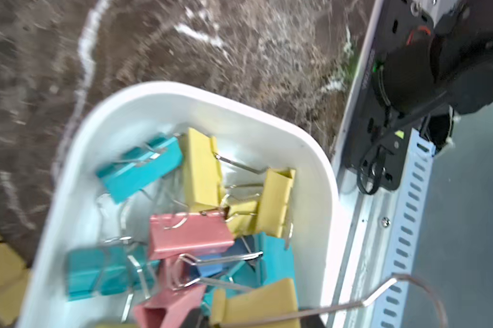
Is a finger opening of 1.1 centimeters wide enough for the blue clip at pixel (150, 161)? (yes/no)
No
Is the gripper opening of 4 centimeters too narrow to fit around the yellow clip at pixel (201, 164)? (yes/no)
No
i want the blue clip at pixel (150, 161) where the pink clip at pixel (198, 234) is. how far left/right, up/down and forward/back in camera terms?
Right: 3.1 centimeters / down: 4.3 centimeters / back: 0.2 centimeters
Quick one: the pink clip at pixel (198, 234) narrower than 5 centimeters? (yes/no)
Yes
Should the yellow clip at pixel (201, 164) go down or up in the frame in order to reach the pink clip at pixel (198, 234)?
Down
